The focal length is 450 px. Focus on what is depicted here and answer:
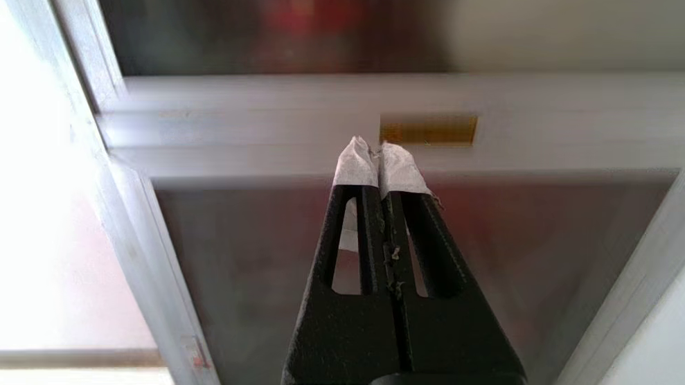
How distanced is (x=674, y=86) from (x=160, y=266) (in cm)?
55.5

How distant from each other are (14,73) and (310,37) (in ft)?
1.517

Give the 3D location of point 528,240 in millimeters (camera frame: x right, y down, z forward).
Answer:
(207, 53, 501)

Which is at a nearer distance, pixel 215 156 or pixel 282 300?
pixel 215 156

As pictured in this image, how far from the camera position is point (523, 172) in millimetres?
434

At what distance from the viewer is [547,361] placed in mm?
683

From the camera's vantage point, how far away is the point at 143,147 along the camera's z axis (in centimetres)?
40.7

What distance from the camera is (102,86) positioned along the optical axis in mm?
374

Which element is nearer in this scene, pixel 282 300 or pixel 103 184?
pixel 103 184

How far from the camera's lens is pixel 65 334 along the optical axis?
3.133ft

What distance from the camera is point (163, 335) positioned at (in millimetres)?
620

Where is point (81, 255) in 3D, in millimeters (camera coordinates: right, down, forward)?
(-467, 113, 793)

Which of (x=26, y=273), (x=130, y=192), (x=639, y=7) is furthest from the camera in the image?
(x=26, y=273)

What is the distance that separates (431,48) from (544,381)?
60.8 cm

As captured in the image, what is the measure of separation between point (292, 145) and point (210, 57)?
10.3 centimetres

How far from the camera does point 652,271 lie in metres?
0.544

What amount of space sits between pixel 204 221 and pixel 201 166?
0.252 ft

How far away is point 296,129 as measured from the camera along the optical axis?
1.305ft

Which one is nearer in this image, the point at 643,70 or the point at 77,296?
the point at 643,70

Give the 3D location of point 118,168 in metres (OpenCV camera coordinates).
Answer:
(-0.217, -0.023, 0.427)

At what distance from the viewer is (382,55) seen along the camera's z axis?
364mm

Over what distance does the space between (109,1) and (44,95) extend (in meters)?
0.108

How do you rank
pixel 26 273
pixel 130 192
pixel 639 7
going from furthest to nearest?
pixel 26 273 > pixel 130 192 > pixel 639 7
